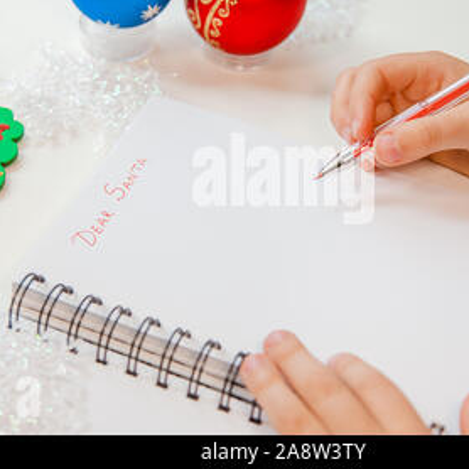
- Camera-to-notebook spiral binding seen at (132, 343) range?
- It's about 38.5 centimetres away.
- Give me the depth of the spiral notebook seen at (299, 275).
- About 40.5 centimetres from the camera.
